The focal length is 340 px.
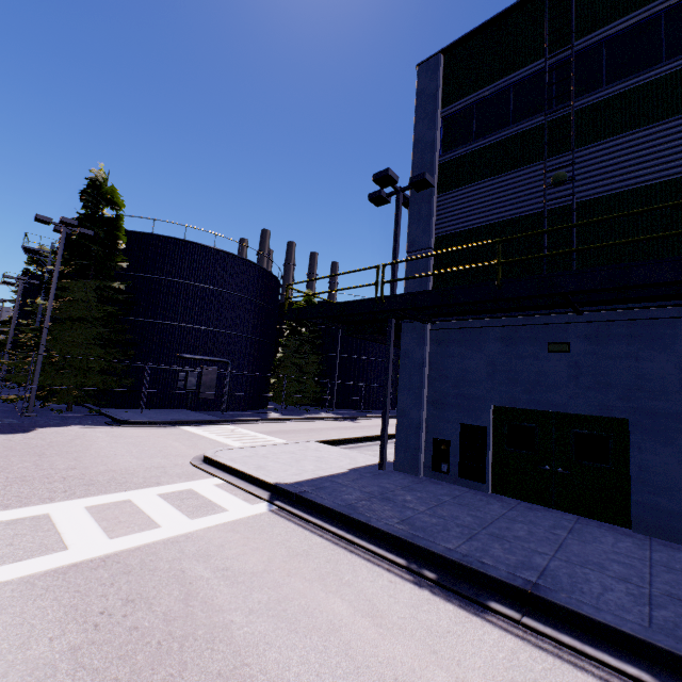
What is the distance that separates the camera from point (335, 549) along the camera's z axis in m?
6.09

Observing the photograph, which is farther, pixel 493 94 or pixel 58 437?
pixel 58 437

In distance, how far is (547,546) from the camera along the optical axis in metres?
6.32

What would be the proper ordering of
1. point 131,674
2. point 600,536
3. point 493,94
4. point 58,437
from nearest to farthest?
point 131,674 → point 600,536 → point 493,94 → point 58,437

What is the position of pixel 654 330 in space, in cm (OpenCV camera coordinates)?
(701, -23, 761)

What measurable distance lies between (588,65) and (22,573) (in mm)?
16263

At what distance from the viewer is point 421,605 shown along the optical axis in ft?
15.4

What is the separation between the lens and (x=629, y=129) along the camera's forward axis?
27.8 feet

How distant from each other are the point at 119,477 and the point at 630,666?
1047cm

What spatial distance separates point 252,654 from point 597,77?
14.2 meters

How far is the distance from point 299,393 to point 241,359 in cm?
775

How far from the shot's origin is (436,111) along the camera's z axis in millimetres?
12164

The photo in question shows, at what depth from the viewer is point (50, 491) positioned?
7691 mm

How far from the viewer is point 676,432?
7160 millimetres

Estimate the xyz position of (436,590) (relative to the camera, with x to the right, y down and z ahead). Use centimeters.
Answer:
(142, 372, 507)

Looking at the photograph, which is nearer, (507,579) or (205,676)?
(205,676)

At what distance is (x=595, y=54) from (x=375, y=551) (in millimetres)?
13587

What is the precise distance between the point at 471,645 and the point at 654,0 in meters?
14.3

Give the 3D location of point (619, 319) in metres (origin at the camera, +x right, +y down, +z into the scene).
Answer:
(6.58, -0.52, 8.05)

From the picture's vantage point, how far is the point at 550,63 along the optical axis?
32.7 feet

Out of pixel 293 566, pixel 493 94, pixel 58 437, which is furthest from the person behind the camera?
pixel 58 437

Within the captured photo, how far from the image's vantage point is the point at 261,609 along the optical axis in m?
4.37
